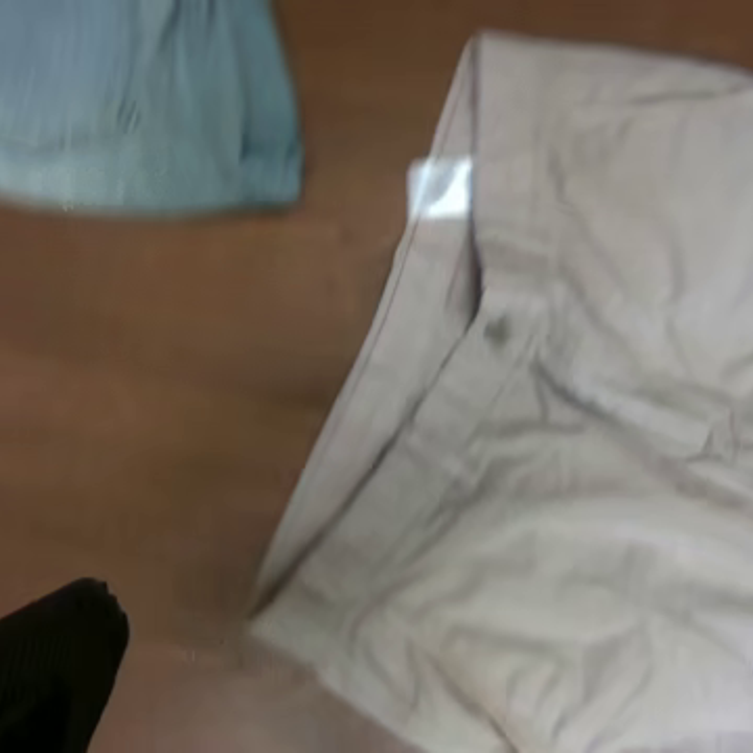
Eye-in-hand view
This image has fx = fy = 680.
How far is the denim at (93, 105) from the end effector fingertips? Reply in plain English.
429 mm.

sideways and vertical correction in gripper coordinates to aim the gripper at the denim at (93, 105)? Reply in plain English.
You'd move 213 mm left and 41 mm up.

